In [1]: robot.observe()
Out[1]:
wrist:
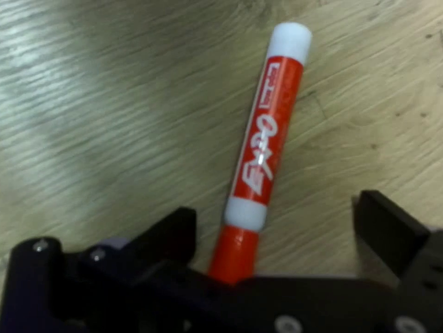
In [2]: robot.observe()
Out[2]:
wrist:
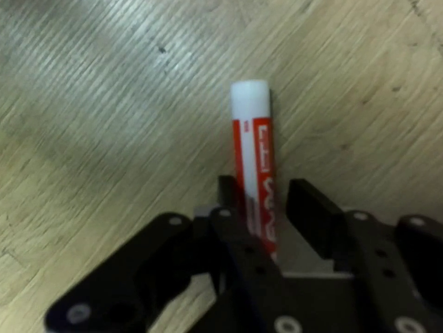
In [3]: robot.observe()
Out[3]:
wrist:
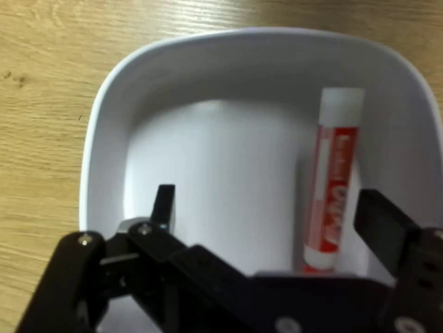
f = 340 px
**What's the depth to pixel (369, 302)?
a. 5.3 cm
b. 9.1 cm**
b.

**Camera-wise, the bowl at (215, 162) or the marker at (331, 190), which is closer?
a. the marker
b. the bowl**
a.

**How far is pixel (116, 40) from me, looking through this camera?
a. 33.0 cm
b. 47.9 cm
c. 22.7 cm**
c.

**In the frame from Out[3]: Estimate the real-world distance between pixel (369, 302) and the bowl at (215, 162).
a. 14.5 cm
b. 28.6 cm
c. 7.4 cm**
a.

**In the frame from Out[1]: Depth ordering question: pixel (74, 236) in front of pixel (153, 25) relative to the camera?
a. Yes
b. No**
a.

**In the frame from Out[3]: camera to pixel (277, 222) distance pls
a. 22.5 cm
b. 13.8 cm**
a.

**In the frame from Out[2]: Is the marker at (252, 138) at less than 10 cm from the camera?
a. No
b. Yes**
a.

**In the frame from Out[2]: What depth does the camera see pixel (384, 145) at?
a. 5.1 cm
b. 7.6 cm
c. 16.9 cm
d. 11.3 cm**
c.

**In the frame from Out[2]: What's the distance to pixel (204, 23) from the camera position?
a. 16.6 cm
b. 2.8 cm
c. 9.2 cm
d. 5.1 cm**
a.

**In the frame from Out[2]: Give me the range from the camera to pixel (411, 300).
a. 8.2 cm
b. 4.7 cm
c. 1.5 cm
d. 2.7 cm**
a.

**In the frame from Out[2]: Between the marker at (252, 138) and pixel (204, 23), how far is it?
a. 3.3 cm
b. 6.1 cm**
b.

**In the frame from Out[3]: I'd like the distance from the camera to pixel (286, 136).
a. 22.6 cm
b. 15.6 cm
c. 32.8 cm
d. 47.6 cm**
a.

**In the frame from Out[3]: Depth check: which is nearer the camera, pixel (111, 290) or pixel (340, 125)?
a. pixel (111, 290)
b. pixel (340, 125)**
a.

